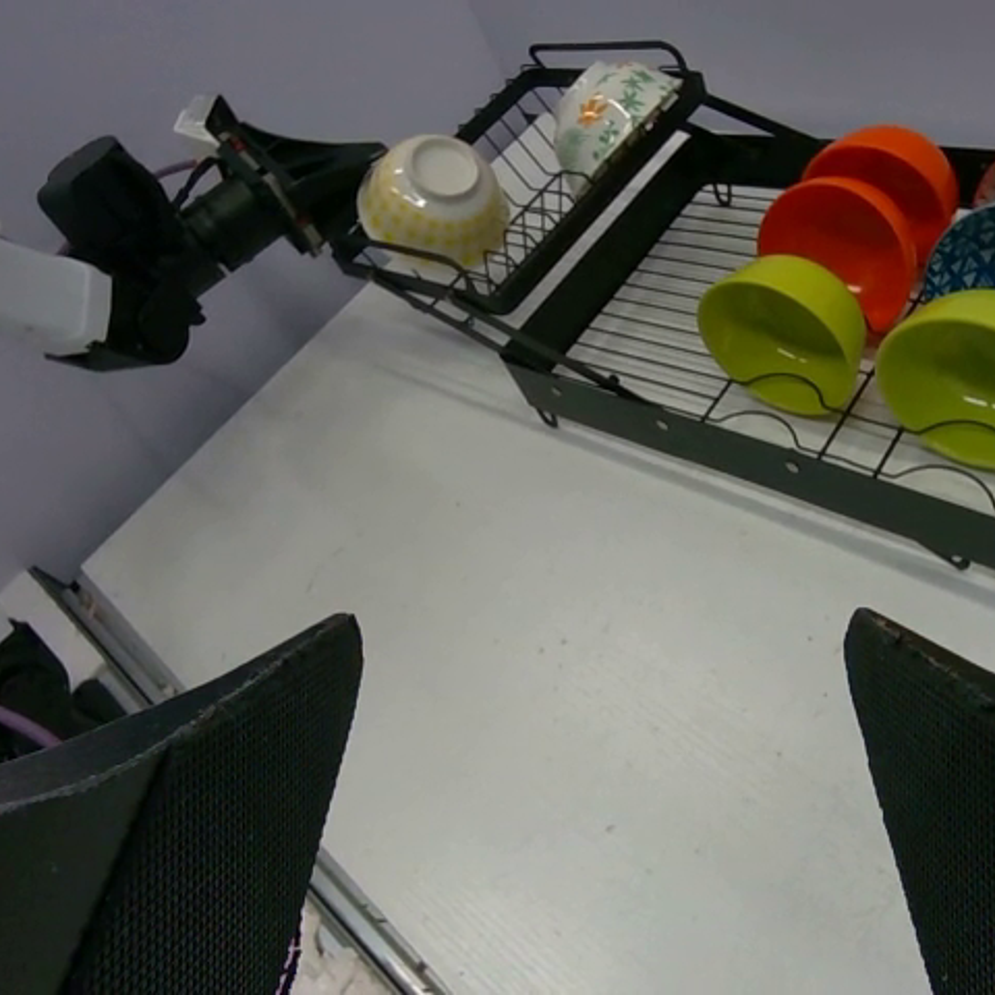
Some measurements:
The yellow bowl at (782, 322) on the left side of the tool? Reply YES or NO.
NO

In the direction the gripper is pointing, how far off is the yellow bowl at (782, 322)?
Something like 0.340 m.

